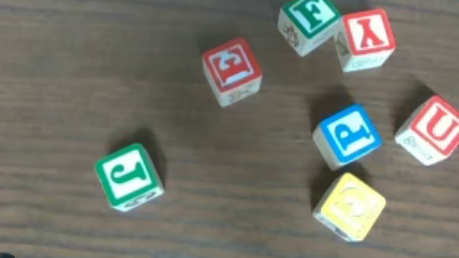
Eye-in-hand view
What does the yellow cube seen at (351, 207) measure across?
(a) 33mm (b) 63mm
(a)
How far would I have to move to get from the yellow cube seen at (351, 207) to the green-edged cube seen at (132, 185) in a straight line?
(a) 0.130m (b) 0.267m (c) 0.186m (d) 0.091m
(a)
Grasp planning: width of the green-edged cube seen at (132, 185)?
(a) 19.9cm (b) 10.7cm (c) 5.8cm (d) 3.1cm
(d)
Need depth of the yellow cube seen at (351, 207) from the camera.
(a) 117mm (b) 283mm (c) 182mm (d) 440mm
(b)
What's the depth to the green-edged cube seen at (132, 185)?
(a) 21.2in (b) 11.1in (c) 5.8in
(b)
